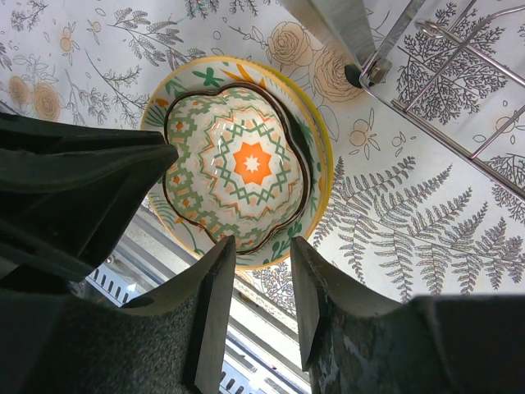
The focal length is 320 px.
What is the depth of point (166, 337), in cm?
5.1
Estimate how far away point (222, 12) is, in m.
0.228
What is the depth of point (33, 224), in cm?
12.9
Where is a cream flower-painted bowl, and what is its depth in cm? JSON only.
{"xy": [238, 180], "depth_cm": 21.8}
